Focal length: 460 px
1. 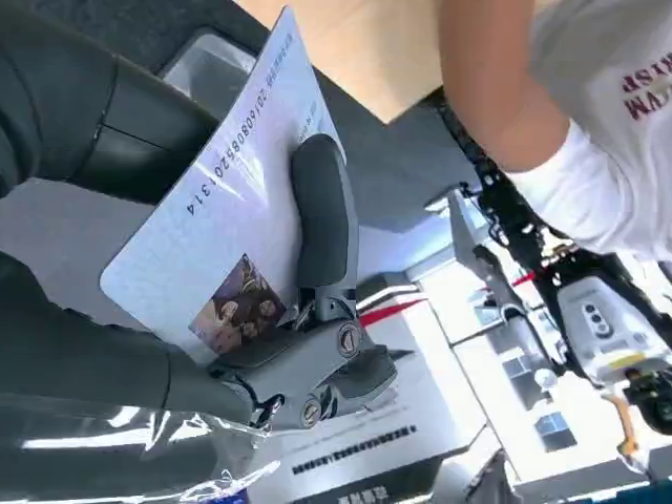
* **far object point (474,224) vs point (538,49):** point (474,224)
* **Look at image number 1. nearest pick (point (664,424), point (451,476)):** point (664,424)
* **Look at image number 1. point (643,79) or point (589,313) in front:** point (643,79)
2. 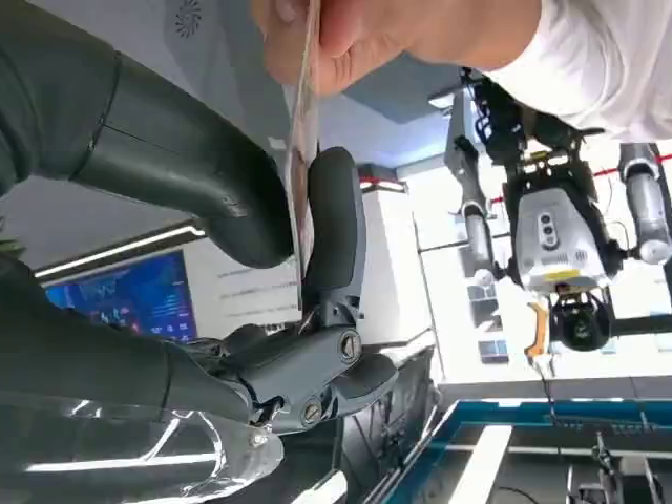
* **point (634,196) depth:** 1.68 m
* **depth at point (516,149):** 1.91 m
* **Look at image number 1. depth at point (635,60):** 0.65 m
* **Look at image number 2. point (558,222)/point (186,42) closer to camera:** point (186,42)
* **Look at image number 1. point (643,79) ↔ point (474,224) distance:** 3.29 m
